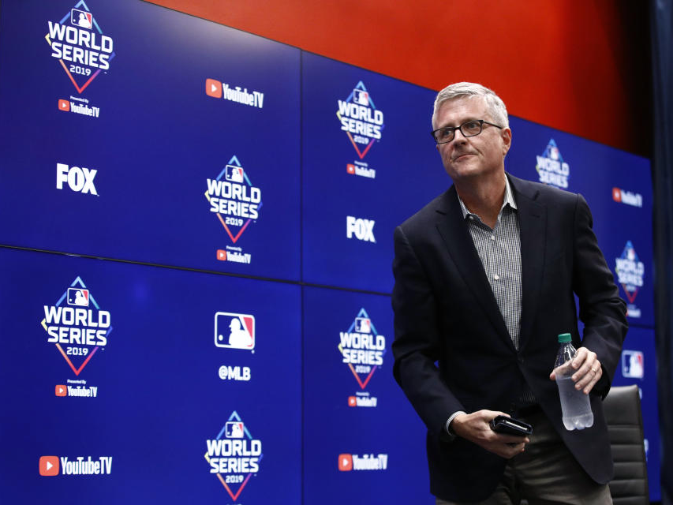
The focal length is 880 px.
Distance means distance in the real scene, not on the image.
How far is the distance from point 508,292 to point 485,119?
505 mm

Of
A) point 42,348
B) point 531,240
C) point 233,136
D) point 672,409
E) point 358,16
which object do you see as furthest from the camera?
point 672,409

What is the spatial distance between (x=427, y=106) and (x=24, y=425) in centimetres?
261

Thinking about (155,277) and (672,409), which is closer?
(155,277)

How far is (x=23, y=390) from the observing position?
3.05 m

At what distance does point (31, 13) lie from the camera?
331 cm

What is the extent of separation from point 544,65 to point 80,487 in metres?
3.82

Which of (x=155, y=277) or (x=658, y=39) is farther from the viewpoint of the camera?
(x=658, y=39)

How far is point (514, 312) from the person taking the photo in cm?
242

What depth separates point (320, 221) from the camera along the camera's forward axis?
4049mm

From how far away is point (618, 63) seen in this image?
6064 mm

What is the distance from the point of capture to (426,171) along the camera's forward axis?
4.57m

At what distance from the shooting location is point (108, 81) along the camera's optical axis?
137 inches

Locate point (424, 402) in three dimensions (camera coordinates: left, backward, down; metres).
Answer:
(-0.23, -2.32, 0.40)

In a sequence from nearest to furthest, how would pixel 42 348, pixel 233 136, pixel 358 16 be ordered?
pixel 42 348
pixel 233 136
pixel 358 16

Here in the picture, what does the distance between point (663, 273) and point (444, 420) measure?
381 cm

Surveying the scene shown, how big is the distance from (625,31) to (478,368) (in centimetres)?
451

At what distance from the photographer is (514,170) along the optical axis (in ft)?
16.3

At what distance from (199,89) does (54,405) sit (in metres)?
1.45

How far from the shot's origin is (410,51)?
474cm

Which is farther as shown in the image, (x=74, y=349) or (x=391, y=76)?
(x=391, y=76)

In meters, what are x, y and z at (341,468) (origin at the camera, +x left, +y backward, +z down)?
(-0.02, -3.93, 0.96)

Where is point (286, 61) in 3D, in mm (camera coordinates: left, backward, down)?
(233, -4071, -884)
